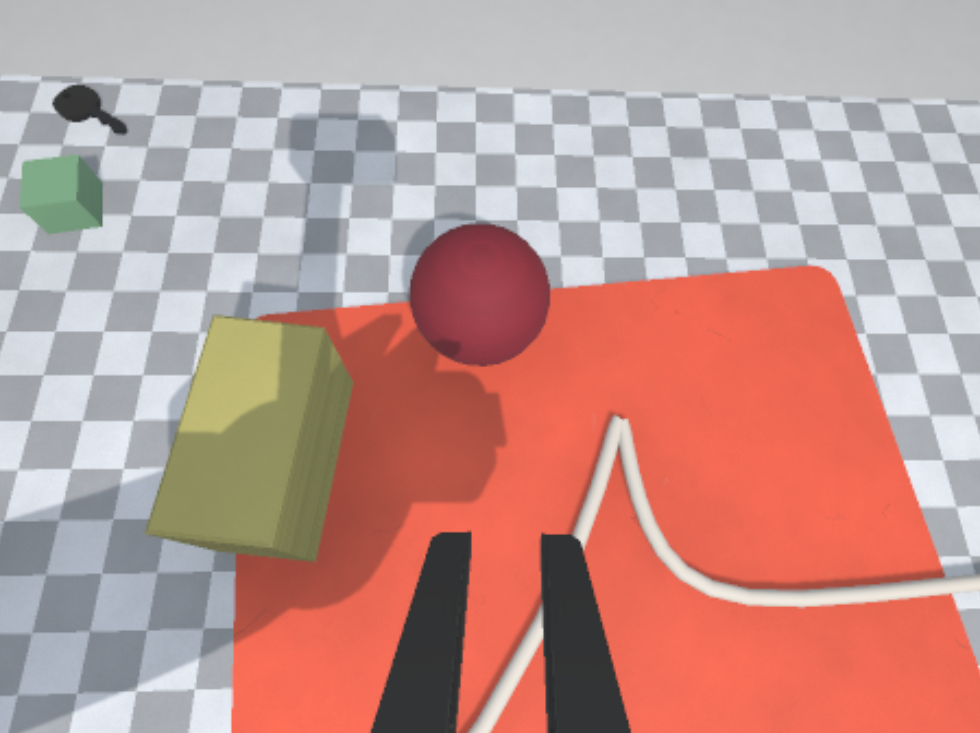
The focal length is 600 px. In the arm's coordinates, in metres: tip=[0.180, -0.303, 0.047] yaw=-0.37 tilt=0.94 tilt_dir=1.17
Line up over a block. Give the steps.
Block: at (256, 441)
Where the gripper would land if it went straight down: (489, 581)
Error right in the picture ~ -0.076 m
Error up in the picture ~ 0.037 m
Picture right, in the arm's axes = (cos(yaw), sin(yaw)) = (cos(-0.37), sin(-0.37)) = (0.932, -0.362)
Picture up, in the arm's axes = (-sin(yaw), cos(yaw)) = (0.362, 0.932)
Move = error right * picture right + error up * picture up = -0.076 * (0.932, -0.362) + 0.037 * (0.362, 0.932) = (-0.057, 0.062) m
Goal = tip + move = (0.180, -0.303) + (-0.057, 0.062) = (0.123, -0.241) m
Distance to move = sqrt((-0.057)**2 + 0.062**2) = 0.084 m
Lined up to begin with (within 0.02 m)? 0.084 >= 0.02, so no
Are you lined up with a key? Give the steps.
Key: at (86, 107)
Where the gripper would land if it went straight down: (489, 581)
Error right in the picture ~ -0.208 m
Error up in the picture ~ 0.220 m
Picture right, in the arm's axes = (cos(yaw), sin(yaw)) = (cos(-0.37), sin(-0.37)) = (0.932, -0.362)
Picture up, in the arm's axes = (-sin(yaw), cos(yaw)) = (0.362, 0.932)
Move = error right * picture right + error up * picture up = -0.208 * (0.932, -0.362) + 0.220 * (0.362, 0.932) = (-0.114, 0.280) m
Goal = tip + move = (0.180, -0.303) + (-0.114, 0.280) = (0.066, -0.023) m
Distance to move = sqrt((-0.114)**2 + 0.280**2) = 0.302 m
Lined up (within 0.02 m)? 0.302 >= 0.02, so no
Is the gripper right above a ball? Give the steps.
Ball: at (479, 295)
Where the gripper would land if it went straight down: (489, 581)
Error right in the picture ~ -0.008 m
Error up in the picture ~ 0.095 m
Picture right, in the arm's axes = (cos(yaw), sin(yaw)) = (cos(-0.37), sin(-0.37)) = (0.932, -0.362)
Picture up, in the arm's axes = (-sin(yaw), cos(yaw)) = (0.362, 0.932)
Move = error right * picture right + error up * picture up = -0.008 * (0.932, -0.362) + 0.095 * (0.362, 0.932) = (0.027, 0.091) m
Goal = tip + move = (0.180, -0.303) + (0.027, 0.091) = (0.207, -0.212) m
Distance to move = sqrt(0.027**2 + 0.091**2) = 0.095 m
Lined up (within 0.02 m)? 0.095 >= 0.02, so no
